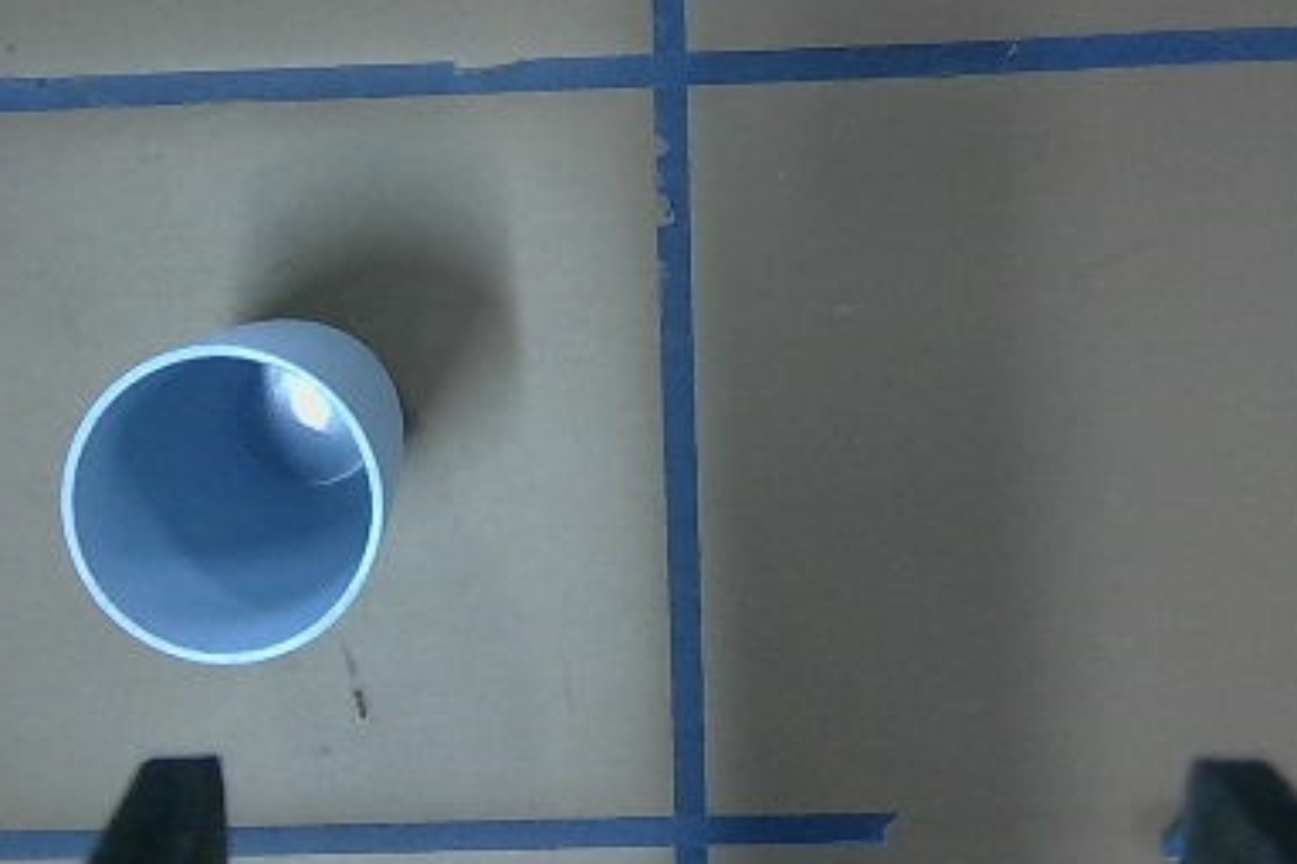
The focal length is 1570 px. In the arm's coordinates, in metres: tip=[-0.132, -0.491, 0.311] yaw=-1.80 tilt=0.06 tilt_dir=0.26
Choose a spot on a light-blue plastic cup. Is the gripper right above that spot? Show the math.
Light-blue plastic cup: pixel (235, 465)
Where the gripper would land: (648, 353)
Error right in the image ≈ -0.126 m
Error up in the image ≈ -0.031 m
Image right, in the arm's axes = (cos(yaw), sin(yaw)) = (cos(-1.80), sin(-1.80)) = (-0.227, -0.974)
Image up, in the arm's axes = (-sin(yaw), cos(yaw)) = (0.974, -0.227)
Move = error right × image right + error up × image up = -0.126 × (-0.227, -0.974) + (-0.031) × (0.974, -0.227) = (-0.002, 0.130) m
Goal = tip + move = (-0.132, -0.491) + (-0.002, 0.130) = (-0.134, -0.361) m
Distance to move = √((-0.002)² + 0.130²) = 0.130 m
Lined up (within 0.02 m)? 0.130 ≥ 0.02, so no
